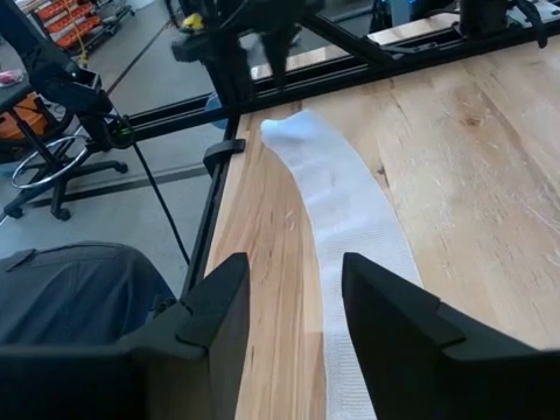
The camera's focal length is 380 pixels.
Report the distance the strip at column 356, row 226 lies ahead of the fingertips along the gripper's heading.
8.7 in
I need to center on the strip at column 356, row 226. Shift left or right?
right
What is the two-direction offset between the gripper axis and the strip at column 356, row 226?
2.9 in to the right, then 3.2 in down
